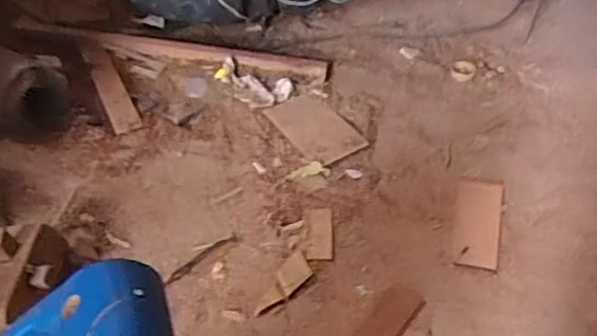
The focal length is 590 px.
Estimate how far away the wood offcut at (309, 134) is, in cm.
83.4
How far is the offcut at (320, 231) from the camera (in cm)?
69.9
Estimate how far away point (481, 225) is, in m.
0.725
